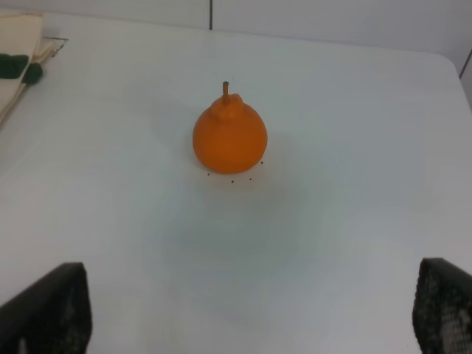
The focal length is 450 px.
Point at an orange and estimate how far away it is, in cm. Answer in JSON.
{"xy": [229, 138], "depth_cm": 42.6}
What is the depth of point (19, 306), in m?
0.091
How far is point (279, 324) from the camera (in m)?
0.372
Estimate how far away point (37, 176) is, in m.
0.464
